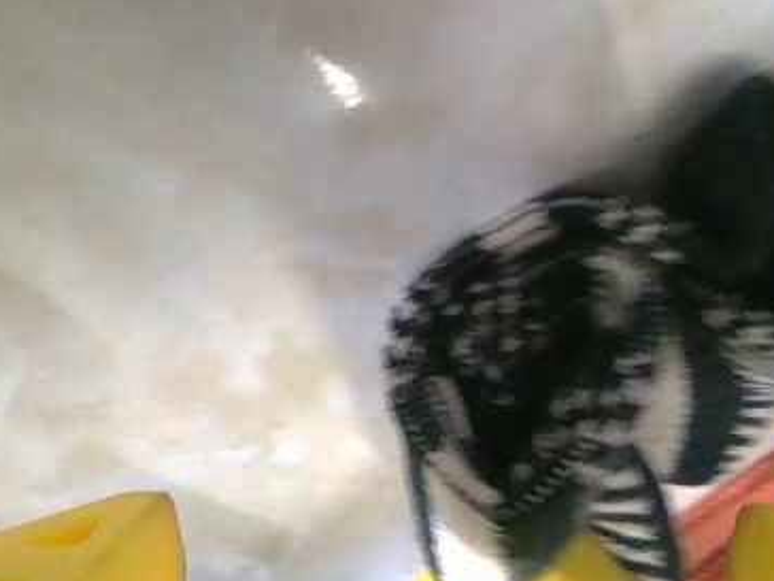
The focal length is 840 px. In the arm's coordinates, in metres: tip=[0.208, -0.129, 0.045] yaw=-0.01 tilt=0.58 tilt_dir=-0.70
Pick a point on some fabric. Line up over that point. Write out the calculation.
Fabric: at (598, 352)
Spot straight below the gripper: (391, 415)
Gap right in the image ≈ 0.028 m
Gap up in the image ≈ 0.001 m
Image right, in the arm's axes = (cos(yaw), sin(yaw)) = (cos(-0.01), sin(-0.01)) = (1.000, -0.010)
Image up, in the arm's axes = (-sin(yaw), cos(yaw)) = (0.010, 1.000)
Move = gap right * image right + gap up * image up = 0.028 * (1.000, -0.010) + 0.001 * (0.010, 1.000) = (0.028, 0.001) m
New position = tip + move = (0.208, -0.129) + (0.028, 0.001) = (0.236, -0.128) m
Distance to move = sqrt(0.028^2 + 0.001^2) = 0.028 m
Lined up already (within 0.02 m)? 0.028 >= 0.02, so no
